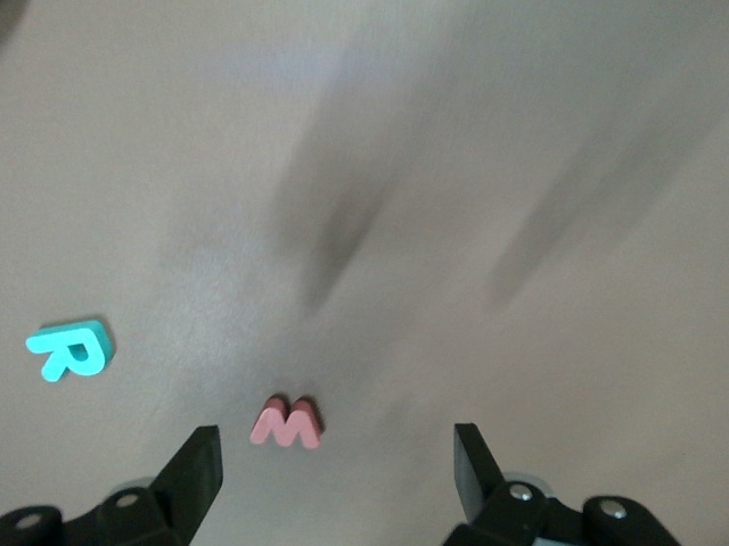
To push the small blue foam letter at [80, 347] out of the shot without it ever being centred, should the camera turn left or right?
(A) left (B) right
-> B
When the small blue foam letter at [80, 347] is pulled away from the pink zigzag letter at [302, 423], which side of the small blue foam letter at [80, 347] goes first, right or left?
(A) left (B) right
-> A
